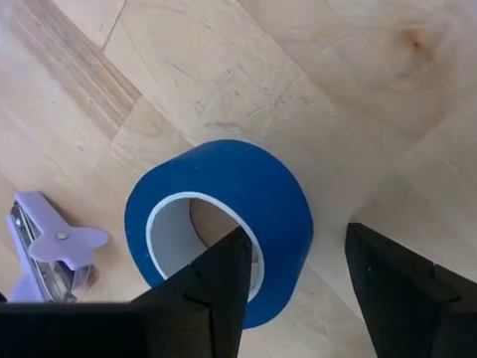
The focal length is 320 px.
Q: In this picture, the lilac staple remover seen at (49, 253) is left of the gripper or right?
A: Left
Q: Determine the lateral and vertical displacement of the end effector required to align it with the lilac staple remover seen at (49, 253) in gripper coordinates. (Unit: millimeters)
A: Left: 106 millimeters, down: 22 millimeters
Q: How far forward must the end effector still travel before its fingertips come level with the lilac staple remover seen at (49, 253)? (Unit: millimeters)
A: 23 millimeters
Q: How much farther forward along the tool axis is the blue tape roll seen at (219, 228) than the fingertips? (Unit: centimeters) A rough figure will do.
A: 1 centimeter
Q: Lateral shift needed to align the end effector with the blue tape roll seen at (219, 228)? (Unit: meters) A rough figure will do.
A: Left: 0.03 meters
